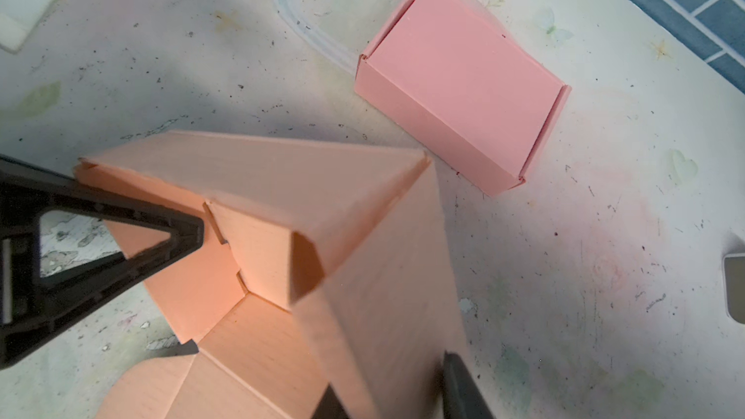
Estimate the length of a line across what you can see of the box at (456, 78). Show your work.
True size ≈ 15.3 cm
Opposite edges: (386, 23), (542, 145)
Size in the image = √((542 − 386)² + (145 − 23)²) = 198 px
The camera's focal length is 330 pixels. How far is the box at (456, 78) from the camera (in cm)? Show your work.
Depth = focal length × true size / size in the image = 330 × 15.3 / 198 = 25.5 cm
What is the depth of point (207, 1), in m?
0.276
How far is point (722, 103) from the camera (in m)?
0.401
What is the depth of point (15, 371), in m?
0.190
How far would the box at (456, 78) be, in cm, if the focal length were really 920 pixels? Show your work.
Depth = focal length × true size / size in the image = 920 × 15.3 / 198 = 71.1 cm
